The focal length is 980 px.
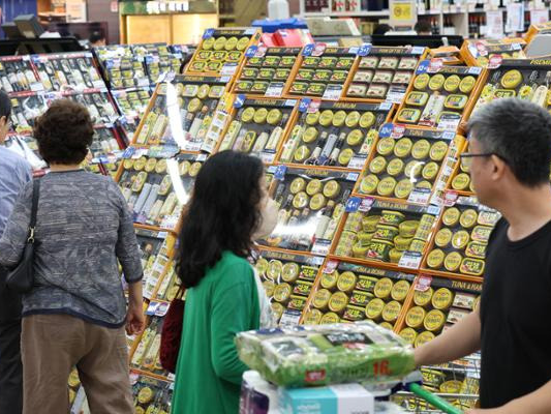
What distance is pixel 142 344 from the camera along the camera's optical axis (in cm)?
512

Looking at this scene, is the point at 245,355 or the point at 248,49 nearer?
the point at 245,355

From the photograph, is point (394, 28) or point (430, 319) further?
point (394, 28)

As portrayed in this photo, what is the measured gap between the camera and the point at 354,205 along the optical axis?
4637 millimetres

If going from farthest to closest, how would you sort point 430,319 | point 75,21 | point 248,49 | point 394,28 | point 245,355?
point 75,21 → point 394,28 → point 248,49 → point 430,319 → point 245,355

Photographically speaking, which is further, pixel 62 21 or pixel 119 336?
pixel 62 21

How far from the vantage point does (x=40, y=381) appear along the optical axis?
4115mm

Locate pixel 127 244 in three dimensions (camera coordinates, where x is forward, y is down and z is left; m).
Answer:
(4.24, 0.16, 0.64)

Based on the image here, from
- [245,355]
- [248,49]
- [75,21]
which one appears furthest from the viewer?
[75,21]

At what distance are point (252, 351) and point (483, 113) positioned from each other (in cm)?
84

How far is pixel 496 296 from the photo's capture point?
2.53 m

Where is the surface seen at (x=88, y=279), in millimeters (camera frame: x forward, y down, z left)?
(4051, 302, 776)

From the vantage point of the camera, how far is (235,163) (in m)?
2.85

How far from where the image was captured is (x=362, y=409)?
2.19 meters

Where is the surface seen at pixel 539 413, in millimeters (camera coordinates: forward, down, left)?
(2307, 485, -620)

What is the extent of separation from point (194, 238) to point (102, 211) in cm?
133

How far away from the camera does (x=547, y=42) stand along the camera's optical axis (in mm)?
5833

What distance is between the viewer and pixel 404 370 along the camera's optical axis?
2310 mm

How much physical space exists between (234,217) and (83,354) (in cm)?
162

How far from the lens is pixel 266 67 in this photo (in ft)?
18.2

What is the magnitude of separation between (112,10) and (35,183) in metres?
16.4

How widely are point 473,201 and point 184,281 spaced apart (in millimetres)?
1861

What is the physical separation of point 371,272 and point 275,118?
3.96 feet
